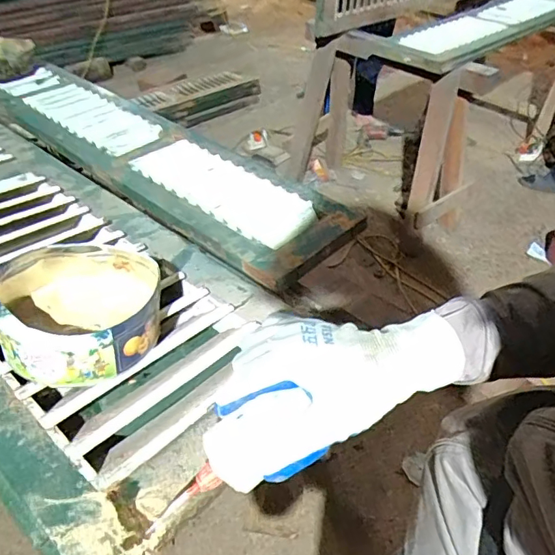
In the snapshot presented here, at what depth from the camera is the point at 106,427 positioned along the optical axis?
0.408 metres

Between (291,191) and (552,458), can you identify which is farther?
(291,191)

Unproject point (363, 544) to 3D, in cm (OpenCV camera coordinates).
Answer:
(20.7, 64.5, 117.8)

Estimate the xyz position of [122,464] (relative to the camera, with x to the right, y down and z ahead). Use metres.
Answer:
(-0.123, 0.149, 0.381)

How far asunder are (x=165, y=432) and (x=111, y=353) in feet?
0.276

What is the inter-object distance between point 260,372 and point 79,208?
0.451 meters

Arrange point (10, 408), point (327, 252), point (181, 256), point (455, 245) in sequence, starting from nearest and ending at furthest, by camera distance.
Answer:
point (10, 408) < point (181, 256) < point (327, 252) < point (455, 245)

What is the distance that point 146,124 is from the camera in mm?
1251

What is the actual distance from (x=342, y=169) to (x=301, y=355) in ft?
7.470

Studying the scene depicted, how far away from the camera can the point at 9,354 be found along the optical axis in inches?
16.69

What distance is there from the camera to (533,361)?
36.8cm

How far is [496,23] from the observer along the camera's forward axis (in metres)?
2.170

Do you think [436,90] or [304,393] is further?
[436,90]

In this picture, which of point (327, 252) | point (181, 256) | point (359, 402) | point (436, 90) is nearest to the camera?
point (359, 402)

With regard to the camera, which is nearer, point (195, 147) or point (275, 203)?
point (275, 203)

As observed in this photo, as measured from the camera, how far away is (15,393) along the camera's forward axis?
0.430m

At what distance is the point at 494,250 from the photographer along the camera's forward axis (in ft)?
6.782

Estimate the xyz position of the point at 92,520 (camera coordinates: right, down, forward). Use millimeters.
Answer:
(-138, 181, 355)

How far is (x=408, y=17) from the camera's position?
7.400 ft

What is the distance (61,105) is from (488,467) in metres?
1.339

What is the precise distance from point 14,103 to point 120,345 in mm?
1187

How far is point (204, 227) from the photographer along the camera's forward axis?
3.202ft

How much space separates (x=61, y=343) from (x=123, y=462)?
109mm
